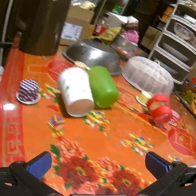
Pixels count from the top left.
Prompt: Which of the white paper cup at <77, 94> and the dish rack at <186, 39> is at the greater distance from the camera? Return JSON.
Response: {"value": "dish rack"}

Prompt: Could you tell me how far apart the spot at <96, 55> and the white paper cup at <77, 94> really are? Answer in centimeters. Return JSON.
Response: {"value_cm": 29.3}

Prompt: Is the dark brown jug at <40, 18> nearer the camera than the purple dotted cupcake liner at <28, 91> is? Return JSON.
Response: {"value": false}

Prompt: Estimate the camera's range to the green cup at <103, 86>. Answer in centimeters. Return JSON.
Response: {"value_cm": 32.0}

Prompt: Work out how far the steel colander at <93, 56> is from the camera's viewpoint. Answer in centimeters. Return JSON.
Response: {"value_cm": 51.0}

